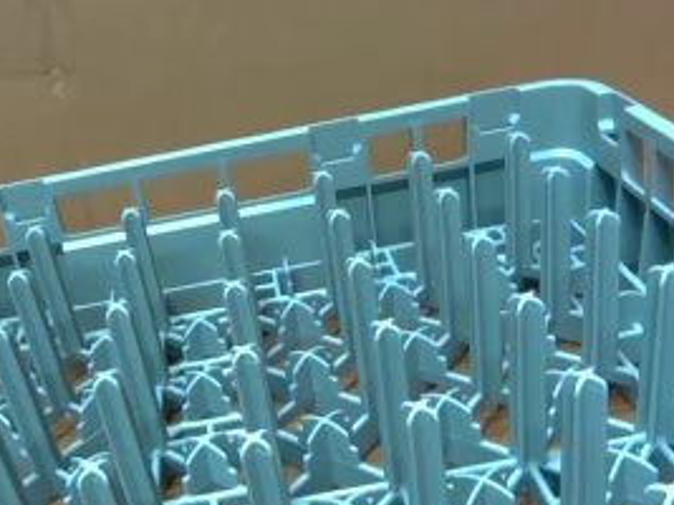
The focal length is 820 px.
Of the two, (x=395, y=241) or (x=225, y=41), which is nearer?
(x=395, y=241)

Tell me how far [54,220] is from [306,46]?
0.213 m

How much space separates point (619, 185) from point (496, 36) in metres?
0.172

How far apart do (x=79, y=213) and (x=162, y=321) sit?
0.137 m

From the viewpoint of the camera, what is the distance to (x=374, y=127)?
0.484 meters

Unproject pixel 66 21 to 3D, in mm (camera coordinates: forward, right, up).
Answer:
(546, -184, 156)

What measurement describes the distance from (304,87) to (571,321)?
25.2cm

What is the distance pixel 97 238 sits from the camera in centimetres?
48.4

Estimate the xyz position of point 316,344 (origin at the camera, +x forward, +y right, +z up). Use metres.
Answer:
(0.445, -0.012, -0.050)

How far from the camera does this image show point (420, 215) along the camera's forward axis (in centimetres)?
48.1

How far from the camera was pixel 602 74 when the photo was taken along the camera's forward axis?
604mm

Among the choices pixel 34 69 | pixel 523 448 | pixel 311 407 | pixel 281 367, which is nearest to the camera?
pixel 523 448

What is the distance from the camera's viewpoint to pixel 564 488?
286 millimetres

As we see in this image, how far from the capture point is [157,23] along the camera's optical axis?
55.4cm

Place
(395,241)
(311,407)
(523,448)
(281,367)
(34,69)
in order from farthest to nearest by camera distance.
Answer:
1. (34,69)
2. (395,241)
3. (281,367)
4. (311,407)
5. (523,448)

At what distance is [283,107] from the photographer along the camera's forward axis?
58.7 cm

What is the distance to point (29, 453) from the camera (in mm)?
356

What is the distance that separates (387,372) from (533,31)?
13.29 inches

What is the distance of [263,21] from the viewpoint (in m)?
0.561

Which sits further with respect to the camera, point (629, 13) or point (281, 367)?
point (629, 13)

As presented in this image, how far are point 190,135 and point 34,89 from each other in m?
0.114

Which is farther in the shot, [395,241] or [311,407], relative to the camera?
[395,241]

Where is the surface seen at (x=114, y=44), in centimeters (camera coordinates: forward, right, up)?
(55.6, -15.3, 14.3)
